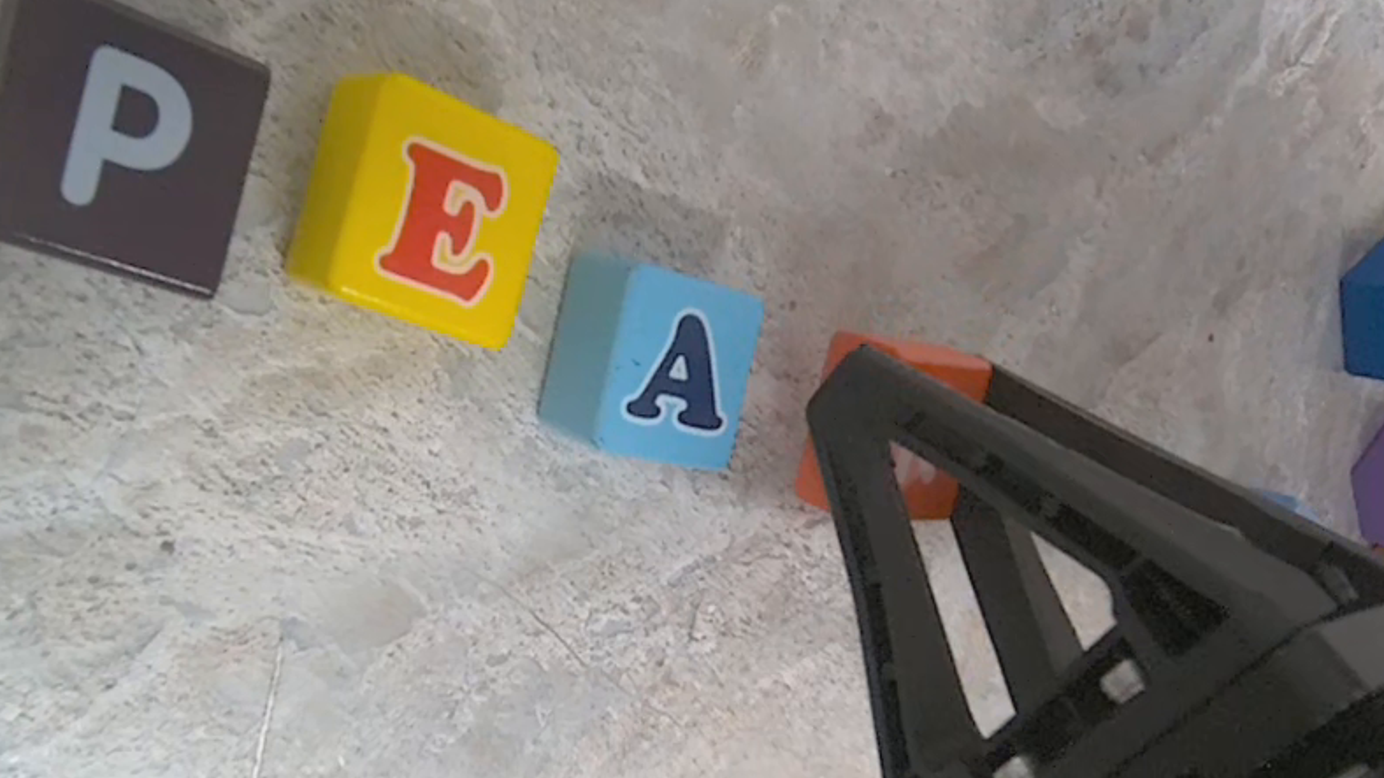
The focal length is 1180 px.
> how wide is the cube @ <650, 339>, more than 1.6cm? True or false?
True
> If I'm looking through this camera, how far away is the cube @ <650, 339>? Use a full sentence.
Seen from the camera, the cube @ <650, 339> lies at a depth of 0.185m.
